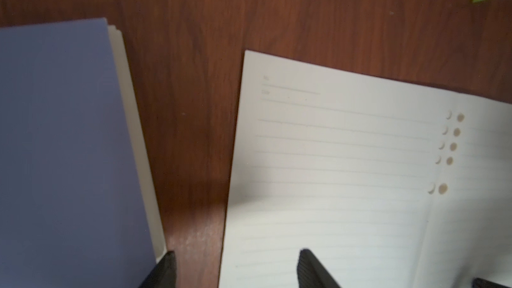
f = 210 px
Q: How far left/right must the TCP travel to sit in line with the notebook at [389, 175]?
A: Estimate: 0.099 m right.
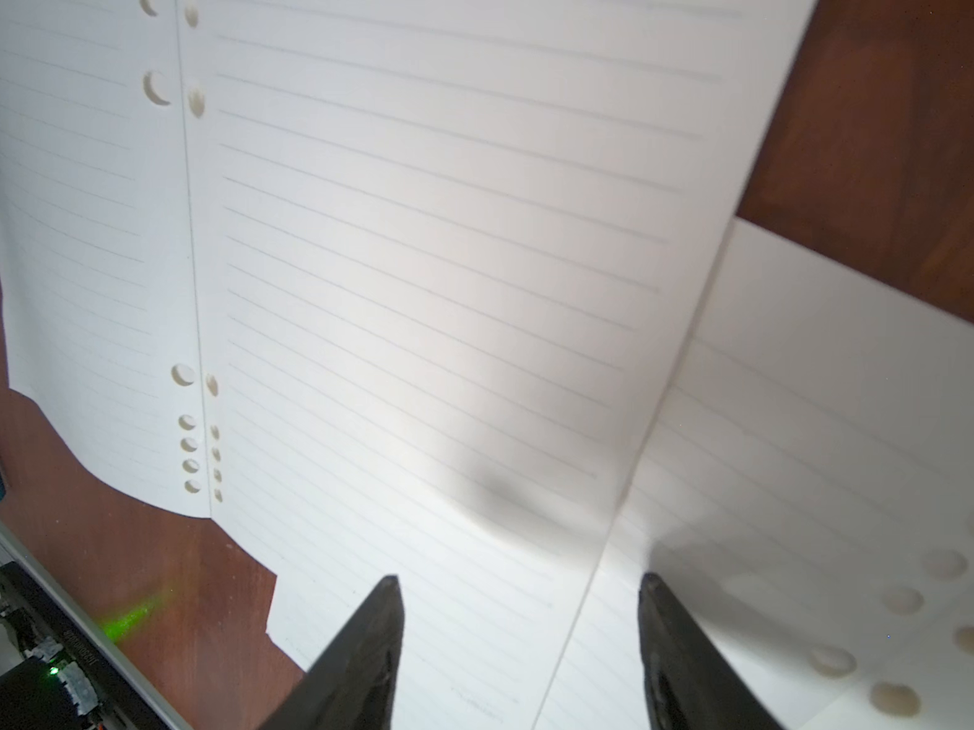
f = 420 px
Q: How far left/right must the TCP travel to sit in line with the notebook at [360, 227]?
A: Estimate: 0.042 m left.
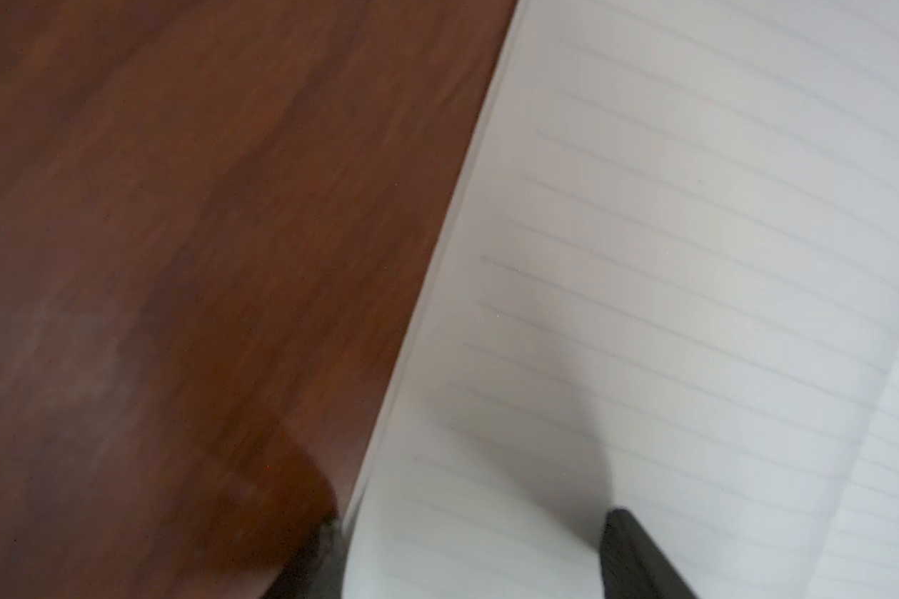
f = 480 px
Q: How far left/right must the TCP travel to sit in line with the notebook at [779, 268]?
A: Estimate: 0.061 m right.
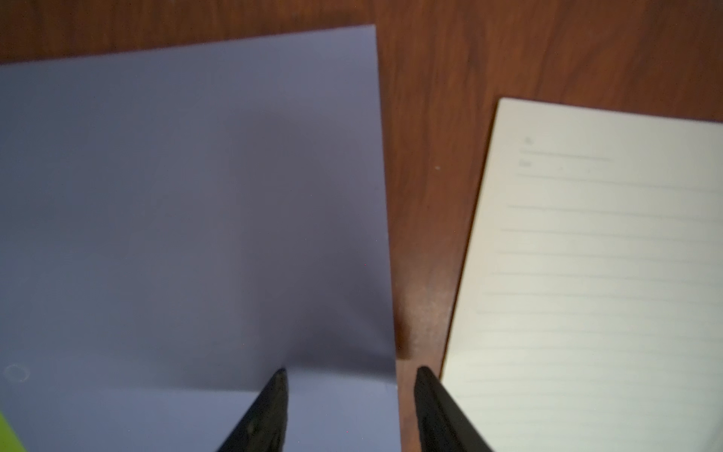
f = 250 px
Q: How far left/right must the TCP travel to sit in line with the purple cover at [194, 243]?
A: Estimate: 0.053 m left.
